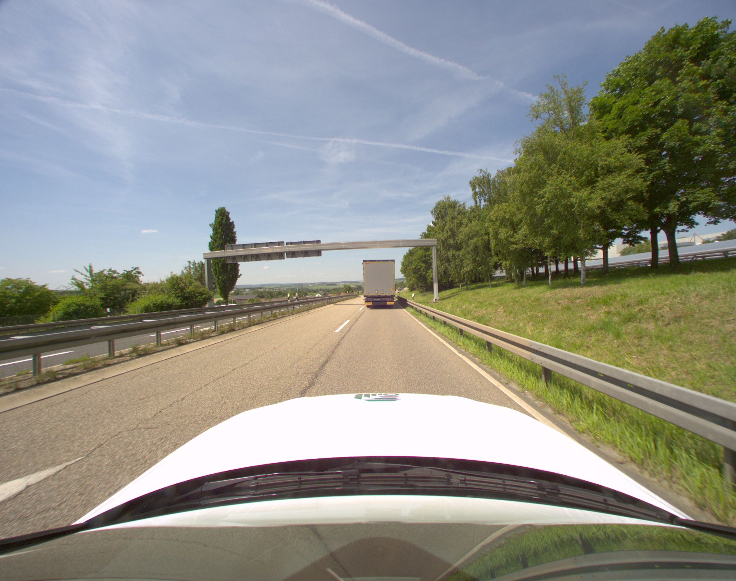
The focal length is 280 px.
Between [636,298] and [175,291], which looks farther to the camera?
[175,291]

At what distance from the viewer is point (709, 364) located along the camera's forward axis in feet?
16.1

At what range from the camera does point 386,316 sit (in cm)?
1632

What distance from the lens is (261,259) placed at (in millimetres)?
30888

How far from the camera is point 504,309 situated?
14.2 meters

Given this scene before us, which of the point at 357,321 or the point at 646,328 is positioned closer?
the point at 646,328

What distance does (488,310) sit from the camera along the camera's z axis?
15.1 meters

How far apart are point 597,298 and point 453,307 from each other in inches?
372

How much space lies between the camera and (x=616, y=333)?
724cm

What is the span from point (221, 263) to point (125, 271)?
354 inches

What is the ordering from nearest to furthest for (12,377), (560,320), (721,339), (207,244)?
(12,377) < (721,339) < (560,320) < (207,244)

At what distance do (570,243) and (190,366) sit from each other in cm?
1598

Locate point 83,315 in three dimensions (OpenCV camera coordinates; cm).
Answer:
(-1810, 164, 1722)

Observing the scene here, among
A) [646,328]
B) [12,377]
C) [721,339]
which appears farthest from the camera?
[646,328]

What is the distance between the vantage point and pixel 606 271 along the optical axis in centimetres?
2231

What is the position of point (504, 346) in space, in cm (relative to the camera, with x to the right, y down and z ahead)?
(230, 100, 484)

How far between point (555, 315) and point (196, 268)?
40.2m

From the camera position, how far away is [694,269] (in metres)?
14.2

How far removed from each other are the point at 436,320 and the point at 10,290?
3042 centimetres

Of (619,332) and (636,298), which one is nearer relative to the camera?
(619,332)

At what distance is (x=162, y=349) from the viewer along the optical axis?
7029 millimetres

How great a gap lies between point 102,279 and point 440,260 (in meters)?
35.4

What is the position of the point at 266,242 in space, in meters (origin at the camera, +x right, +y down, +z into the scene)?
(-11.92, -5.07, 30.84)
